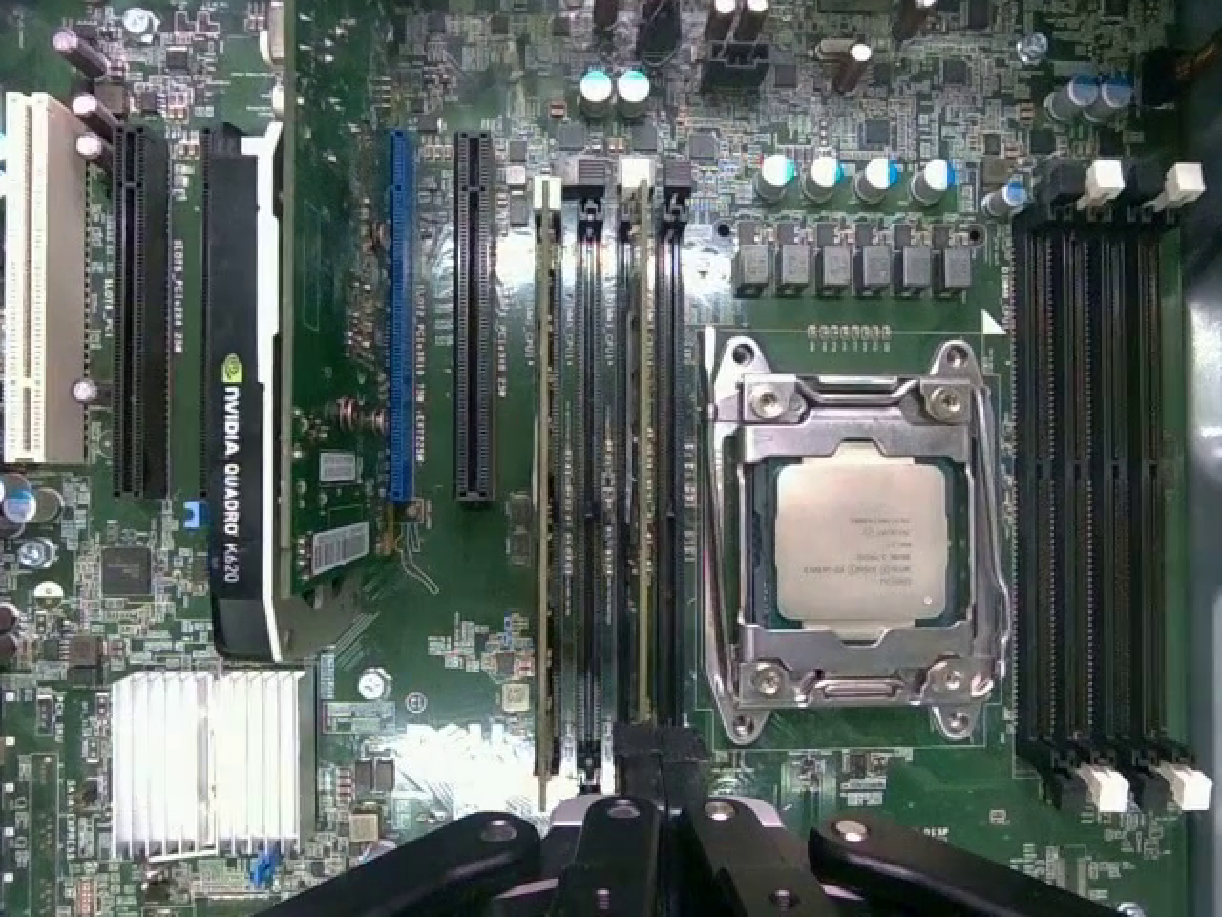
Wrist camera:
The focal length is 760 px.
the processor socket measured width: 4.5 centimeters
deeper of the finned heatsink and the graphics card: the finned heatsink
